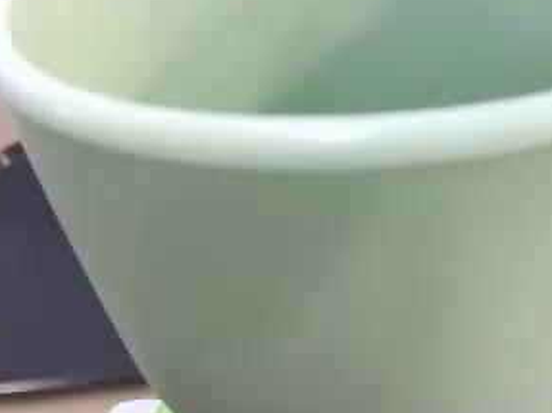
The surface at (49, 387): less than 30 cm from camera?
no
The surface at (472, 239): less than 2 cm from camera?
no
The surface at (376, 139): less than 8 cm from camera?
yes
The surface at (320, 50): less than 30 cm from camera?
yes
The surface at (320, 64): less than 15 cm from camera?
yes
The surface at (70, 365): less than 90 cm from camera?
yes
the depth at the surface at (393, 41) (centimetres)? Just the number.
11.7
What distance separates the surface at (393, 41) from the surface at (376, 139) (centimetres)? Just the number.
7.5
